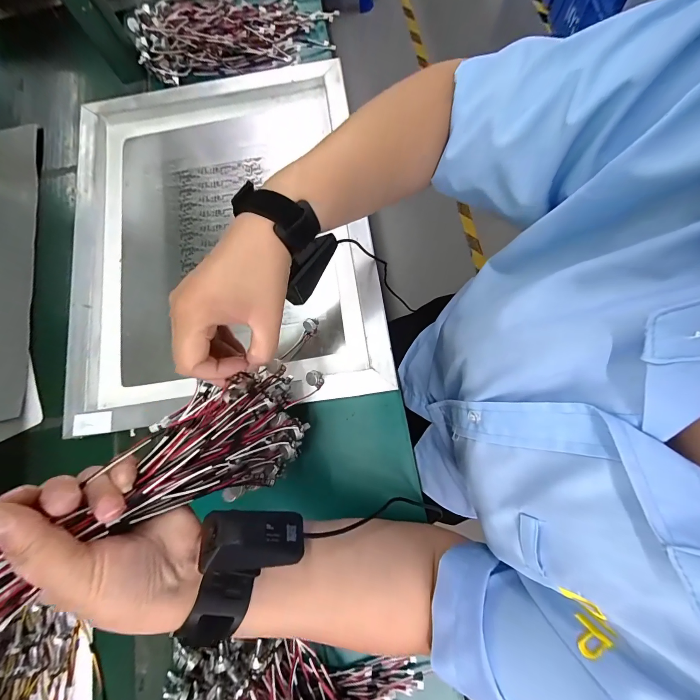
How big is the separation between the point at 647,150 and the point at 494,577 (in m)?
0.294

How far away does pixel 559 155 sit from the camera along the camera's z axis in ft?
0.620

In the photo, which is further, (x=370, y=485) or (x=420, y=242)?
(x=420, y=242)

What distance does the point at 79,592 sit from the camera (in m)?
0.161

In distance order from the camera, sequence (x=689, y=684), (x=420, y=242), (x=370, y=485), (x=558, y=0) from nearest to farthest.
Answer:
(x=689, y=684), (x=370, y=485), (x=420, y=242), (x=558, y=0)

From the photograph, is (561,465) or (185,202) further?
(185,202)

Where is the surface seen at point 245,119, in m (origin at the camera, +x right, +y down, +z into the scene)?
(-0.165, -0.363, 0.480)

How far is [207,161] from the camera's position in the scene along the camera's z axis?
0.467 m

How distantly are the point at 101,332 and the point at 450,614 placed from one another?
1.649 ft

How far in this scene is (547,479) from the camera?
19.6cm

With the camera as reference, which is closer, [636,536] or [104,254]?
[636,536]

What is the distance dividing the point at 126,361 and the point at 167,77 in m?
0.460

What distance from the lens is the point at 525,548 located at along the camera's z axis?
203 mm

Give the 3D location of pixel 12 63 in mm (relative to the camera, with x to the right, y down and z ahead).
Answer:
(-664, -562, 598)

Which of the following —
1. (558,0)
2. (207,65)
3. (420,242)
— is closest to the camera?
(207,65)

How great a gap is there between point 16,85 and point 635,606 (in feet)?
3.675

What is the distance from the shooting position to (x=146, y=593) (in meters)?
0.175

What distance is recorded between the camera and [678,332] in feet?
0.437

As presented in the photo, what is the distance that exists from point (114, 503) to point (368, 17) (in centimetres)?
213.1

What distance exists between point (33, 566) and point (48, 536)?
0.042 ft

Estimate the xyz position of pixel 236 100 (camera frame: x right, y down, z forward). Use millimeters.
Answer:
(-181, -398, 486)

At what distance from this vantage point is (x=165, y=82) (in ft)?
1.610

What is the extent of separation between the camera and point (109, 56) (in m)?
0.461
